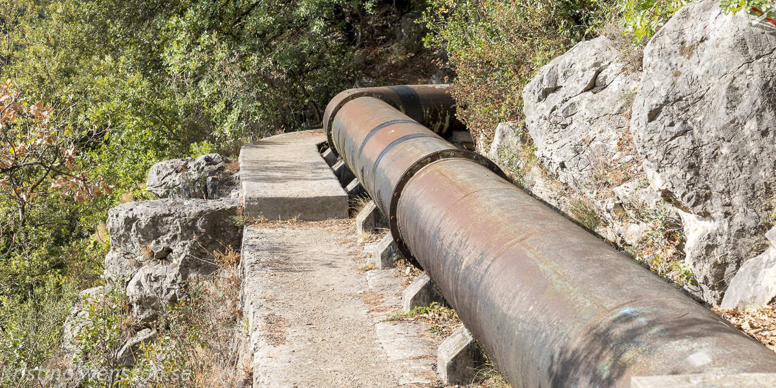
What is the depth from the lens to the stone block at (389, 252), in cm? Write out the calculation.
Edge pixels: (389, 230), (389, 268)
Real size across the line of sight ≈ 34.9 cm
Size in the image = 268 - 230 = 38 px
Focal length ≈ 570 px
Depth = focal length * real size / size in the image = 570 * 34.9 / 38 = 523.5 cm
